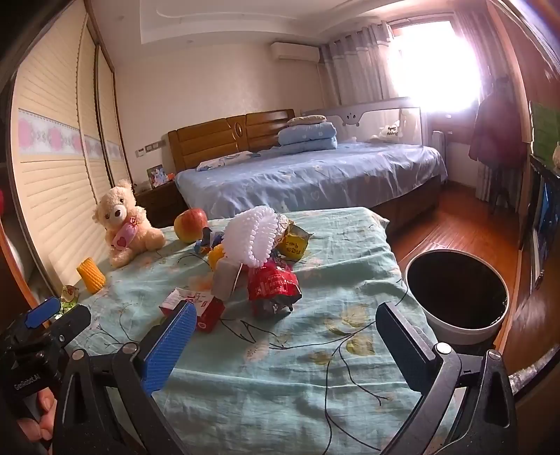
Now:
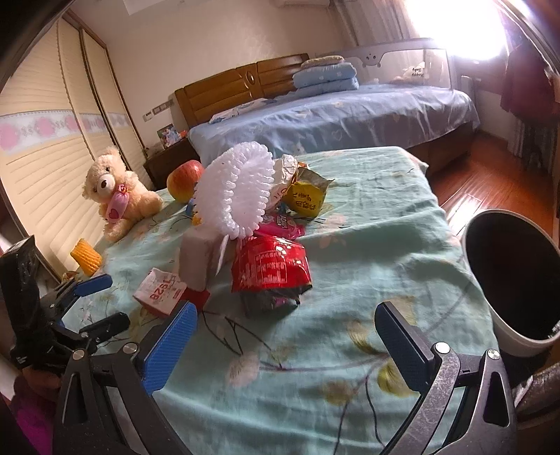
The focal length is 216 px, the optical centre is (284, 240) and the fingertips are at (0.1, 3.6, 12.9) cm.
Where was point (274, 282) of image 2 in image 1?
[281, 291]
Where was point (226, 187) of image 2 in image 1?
[251, 233]
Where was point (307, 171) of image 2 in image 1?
[295, 227]
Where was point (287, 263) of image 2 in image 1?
[287, 282]
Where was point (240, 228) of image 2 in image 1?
[256, 260]
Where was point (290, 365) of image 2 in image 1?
[289, 345]
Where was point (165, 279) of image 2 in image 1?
[189, 296]
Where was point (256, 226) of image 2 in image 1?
[265, 260]
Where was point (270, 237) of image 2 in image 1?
[274, 267]
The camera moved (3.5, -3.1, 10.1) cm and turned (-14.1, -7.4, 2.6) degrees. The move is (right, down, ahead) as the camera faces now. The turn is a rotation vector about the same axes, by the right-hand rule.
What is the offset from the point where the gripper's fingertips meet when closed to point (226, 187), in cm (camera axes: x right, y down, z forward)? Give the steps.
Same point in image 1: (251, 233)
Lens distortion: small
Corrected for the turn = (251, 233) rotated by (14.1, 7.4, -2.6) degrees = (277, 180)
Shift in x = 277 - 226 = 51 px
Pixels from centre = 277 - 284 = -7 px
Depth = (focal length × move right - pixels from centre × move ahead) / shift = (216 × 3.5 - (-7) × 10.1) / 51 = (756 - (-70.7)) / 51 = 826.7 / 51 = 16.2 cm
Right of the camera ≈ -4.6 cm
Down from the camera ≈ -4.2 cm
Offset = (right, down, depth) - fingertips = (-4.6, -4.2, 16.2) - (0.1, 3.6, 12.9) = (-4.7, -7.8, 3.3) cm
Is that point where the fingertips would close? no
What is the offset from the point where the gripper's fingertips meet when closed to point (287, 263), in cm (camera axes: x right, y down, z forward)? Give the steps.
Same point in image 1: (287, 282)
Lens distortion: small
Corrected for the turn = (287, 282) rotated by (14.1, 7.4, -2.6) degrees = (316, 228)
Shift in y = 228 - 263 = -35 px
Pixels from centre = 228 - 240 = -12 px
Depth = (focal length × move down - pixels from centre × move ahead) / shift = (216 × (-3.1) - (-12) × 10.1) / (-35) = (-669.6 - (-121.2)) / (-35) = -548.4 / (-35) = 15.7 cm
Right of the camera = (x - centre x) × depth / focal length = (287 - 284) × 15.7 / 216 = 0.2 cm
Down from the camera = (y - centre y) × depth / focal length = (263 - 240) × 15.7 / 216 = 1.7 cm
Offset = (right, down, depth) - fingertips = (0.2, 1.7, 15.7) - (0.1, 3.6, 12.9) = (0.1, -1.9, 2.8) cm
Is that point where the fingertips would close? no
